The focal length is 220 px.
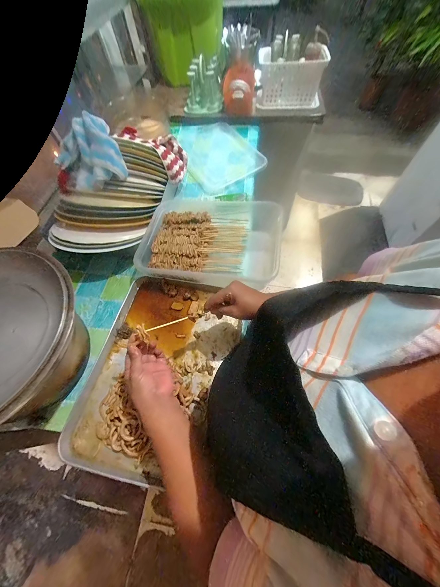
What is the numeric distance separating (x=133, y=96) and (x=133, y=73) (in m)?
0.099

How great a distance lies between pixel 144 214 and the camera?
0.601m

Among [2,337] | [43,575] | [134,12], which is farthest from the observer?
[134,12]

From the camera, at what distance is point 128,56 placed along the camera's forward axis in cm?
116.3

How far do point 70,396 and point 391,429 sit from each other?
21.61 inches

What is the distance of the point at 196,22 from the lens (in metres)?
0.823

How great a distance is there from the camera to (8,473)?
3.351 feet

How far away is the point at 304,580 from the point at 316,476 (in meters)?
0.050

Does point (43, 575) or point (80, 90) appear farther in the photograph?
point (80, 90)

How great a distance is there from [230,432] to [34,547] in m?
1.355

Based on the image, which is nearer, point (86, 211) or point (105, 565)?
point (86, 211)

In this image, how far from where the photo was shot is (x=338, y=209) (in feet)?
5.156

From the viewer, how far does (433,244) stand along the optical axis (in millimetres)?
225

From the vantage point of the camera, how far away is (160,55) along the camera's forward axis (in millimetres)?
989

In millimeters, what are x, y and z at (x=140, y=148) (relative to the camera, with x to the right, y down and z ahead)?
(-220, -403, 602)

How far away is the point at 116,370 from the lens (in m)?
0.487

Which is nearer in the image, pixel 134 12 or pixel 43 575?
pixel 43 575

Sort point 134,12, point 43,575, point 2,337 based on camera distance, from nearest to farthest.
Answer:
point 2,337 → point 43,575 → point 134,12

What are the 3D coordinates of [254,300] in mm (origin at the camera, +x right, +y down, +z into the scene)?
(60, 13, 371)

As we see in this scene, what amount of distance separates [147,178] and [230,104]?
1.704ft

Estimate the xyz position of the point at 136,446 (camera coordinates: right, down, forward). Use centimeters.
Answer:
(-15.2, 27.8, 39.4)

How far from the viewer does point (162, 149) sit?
64.9cm

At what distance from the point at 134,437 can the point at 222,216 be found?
558 millimetres
